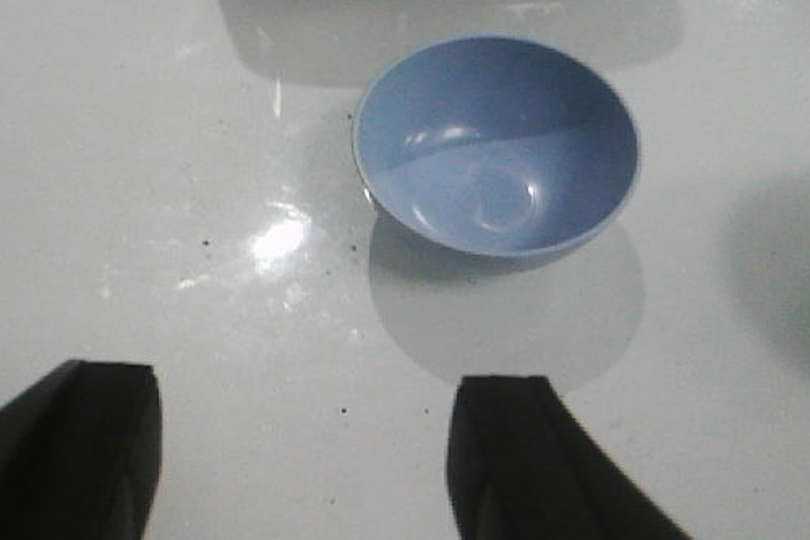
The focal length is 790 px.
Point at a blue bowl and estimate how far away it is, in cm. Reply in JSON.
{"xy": [494, 145], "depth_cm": 43.8}
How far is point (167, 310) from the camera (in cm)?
40.1
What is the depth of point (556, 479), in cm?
9.0
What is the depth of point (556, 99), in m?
0.42
